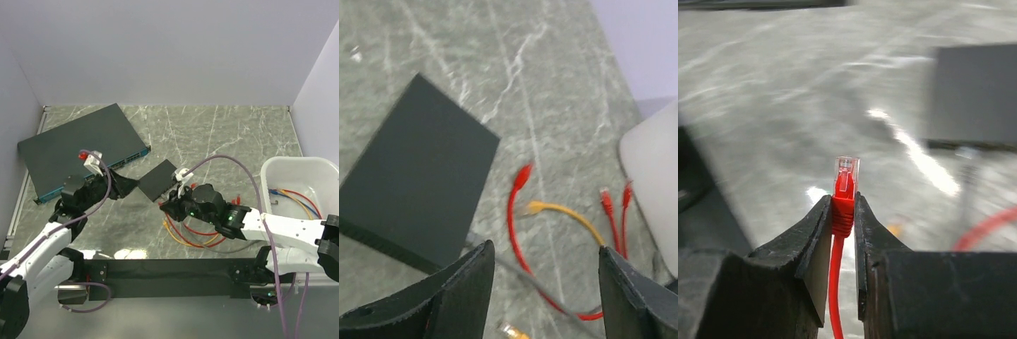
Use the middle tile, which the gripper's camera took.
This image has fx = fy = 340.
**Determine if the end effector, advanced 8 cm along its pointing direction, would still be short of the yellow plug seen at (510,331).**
no

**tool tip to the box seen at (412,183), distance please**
Something like 166 mm.

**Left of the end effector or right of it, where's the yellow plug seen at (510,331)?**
My answer: left.

